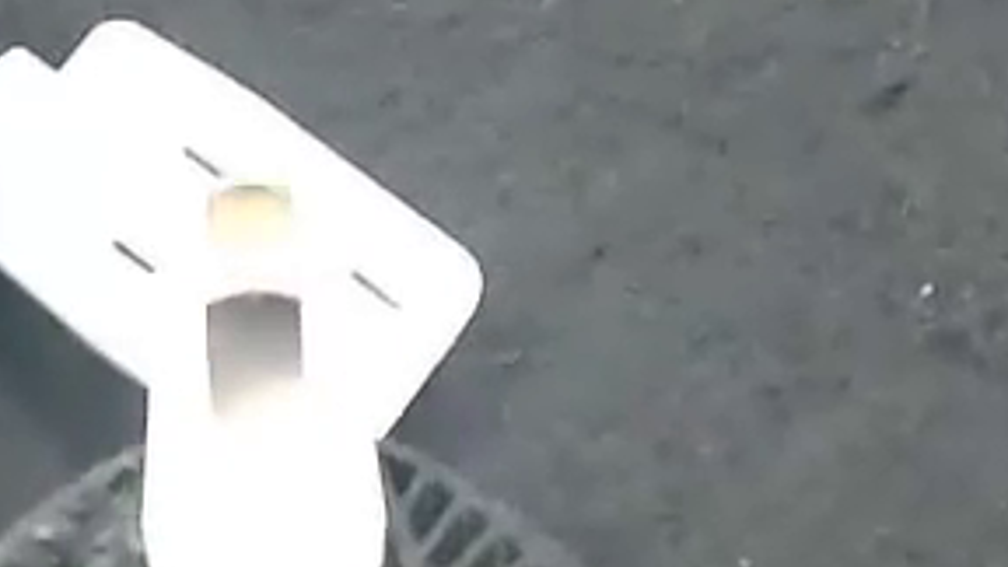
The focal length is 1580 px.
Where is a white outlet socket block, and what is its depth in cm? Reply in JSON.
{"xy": [103, 148], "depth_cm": 16.5}
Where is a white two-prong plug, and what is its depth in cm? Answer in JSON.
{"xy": [211, 267], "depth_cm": 10.6}
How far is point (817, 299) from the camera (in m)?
0.192
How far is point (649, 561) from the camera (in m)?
0.183
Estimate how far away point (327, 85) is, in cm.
18.5
